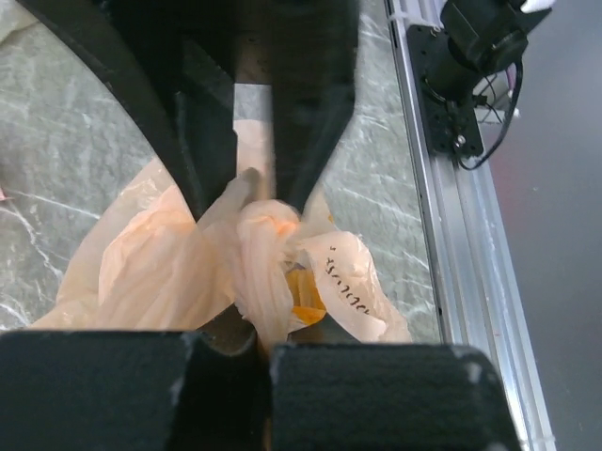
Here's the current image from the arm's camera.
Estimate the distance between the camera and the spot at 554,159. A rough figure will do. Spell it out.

four hundred sixty-five millimetres

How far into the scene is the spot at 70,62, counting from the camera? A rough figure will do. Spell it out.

three hundred ninety-three millimetres

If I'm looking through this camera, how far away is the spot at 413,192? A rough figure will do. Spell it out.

four hundred fourteen millimetres

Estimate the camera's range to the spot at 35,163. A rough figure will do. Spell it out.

three hundred fifty millimetres

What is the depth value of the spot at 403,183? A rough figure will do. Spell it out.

four hundred fifteen millimetres

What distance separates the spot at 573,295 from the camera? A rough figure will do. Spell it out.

four hundred four millimetres

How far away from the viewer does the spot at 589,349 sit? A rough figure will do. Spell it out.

three hundred eighty-six millimetres

